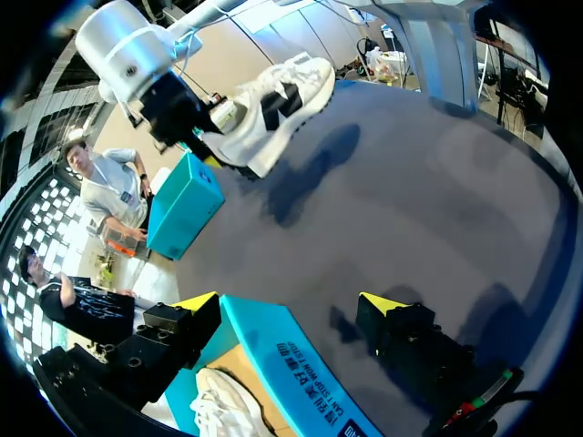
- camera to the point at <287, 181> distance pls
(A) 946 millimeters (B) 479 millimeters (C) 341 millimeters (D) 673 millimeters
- (B)
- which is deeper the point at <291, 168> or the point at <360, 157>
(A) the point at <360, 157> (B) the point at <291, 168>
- (B)
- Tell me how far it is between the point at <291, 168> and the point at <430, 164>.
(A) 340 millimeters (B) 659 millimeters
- (A)
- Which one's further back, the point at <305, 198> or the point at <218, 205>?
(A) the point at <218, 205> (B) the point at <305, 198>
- (A)
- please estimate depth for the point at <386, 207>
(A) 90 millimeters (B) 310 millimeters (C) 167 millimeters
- (B)
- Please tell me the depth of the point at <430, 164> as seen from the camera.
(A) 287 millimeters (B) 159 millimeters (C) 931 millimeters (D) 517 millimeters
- (A)
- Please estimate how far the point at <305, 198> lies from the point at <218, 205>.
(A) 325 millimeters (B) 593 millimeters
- (A)
